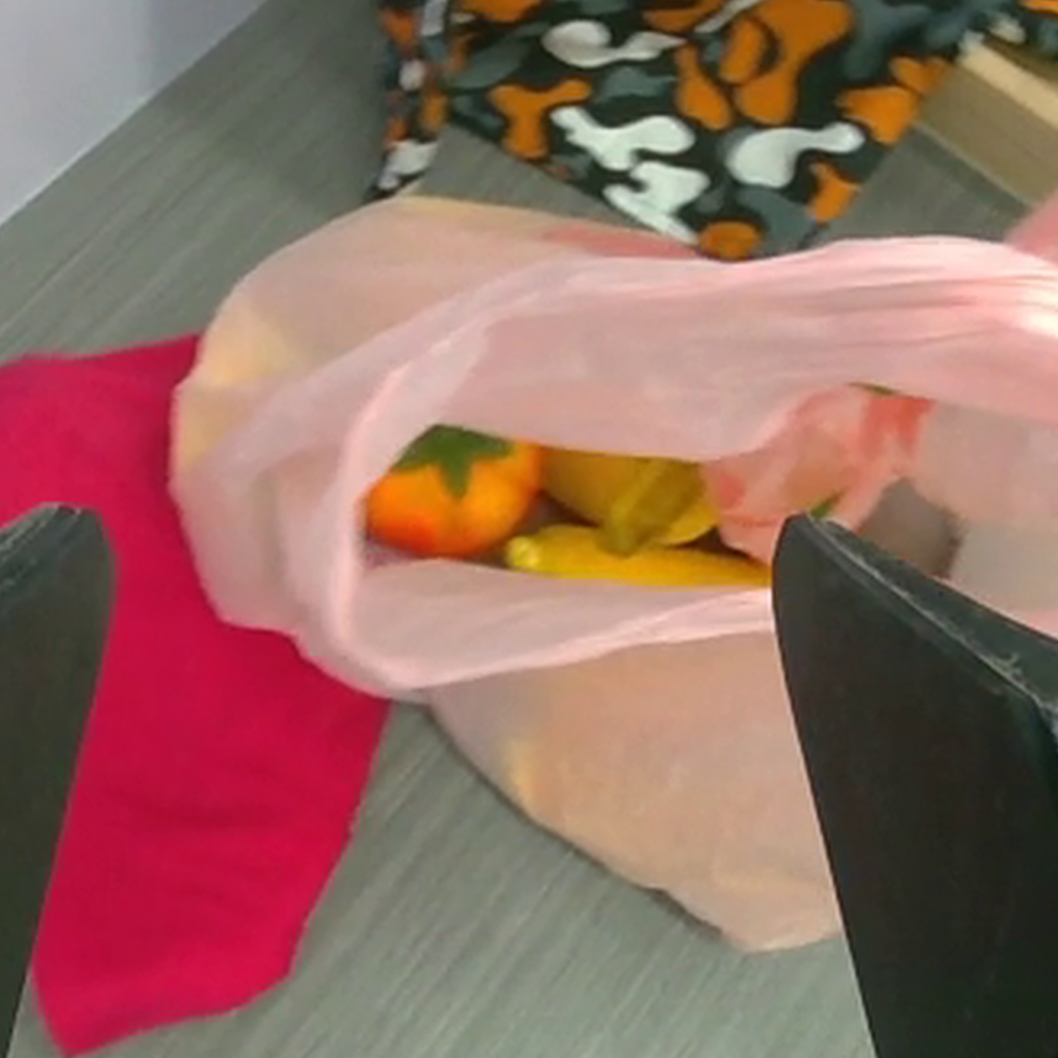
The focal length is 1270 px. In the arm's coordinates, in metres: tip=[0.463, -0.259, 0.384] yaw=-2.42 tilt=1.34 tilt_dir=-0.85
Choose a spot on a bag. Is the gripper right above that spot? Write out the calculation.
Bag: at (1030, 381)
Where the gripper would land: (448, 862)
Error right in the image ≈ 0.091 m
Error up in the image ≈ 0.035 m
Image right, in the arm's axes = (cos(yaw), sin(yaw)) = (cos(-2.42), sin(-2.42)) = (-0.751, -0.661)
Image up, in the arm's axes = (-sin(yaw), cos(yaw)) = (0.661, -0.751)
Move = error right * image right + error up * image up = 0.091 * (-0.751, -0.661) + 0.035 * (0.661, -0.751) = (-0.045, -0.086) m
Target = tip + move = (0.463, -0.259) + (-0.045, -0.086) = (0.418, -0.345) m
Distance to move = sqrt((-0.045)^2 + (-0.086)^2) = 0.097 m
Lined up (within 0.02 m)? 0.097 >= 0.02, so no
